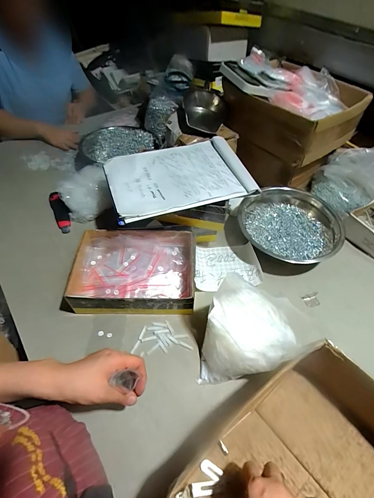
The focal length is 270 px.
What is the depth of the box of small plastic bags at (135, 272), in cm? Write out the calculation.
Endpoints: (69, 272), (195, 273)
True size: about 27.7 cm
Size in the image = sqrt((195 - 69)^2 + (273 - 272)^2) = 126 px
Distance = focal length * true size / size in the image = 270 * 27.7 / 126 = 59.4 cm
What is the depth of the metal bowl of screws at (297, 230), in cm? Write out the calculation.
Endpoints: (237, 212), (344, 241)
True size: about 27.6 cm
Size in the image = sqrt((344 - 237)^2 + (241 - 212)^2) = 111 px
Distance = focal length * true size / size in the image = 270 * 27.6 / 111 = 67.1 cm
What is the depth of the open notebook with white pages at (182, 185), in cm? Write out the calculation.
Endpoints: (110, 194), (242, 163)
True size: about 31.0 cm
Size in the image = sqrt((242 - 110)^2 + (194 - 163)^2) = 136 px
Distance = focal length * true size / size in the image = 270 * 31.0 / 136 = 61.5 cm
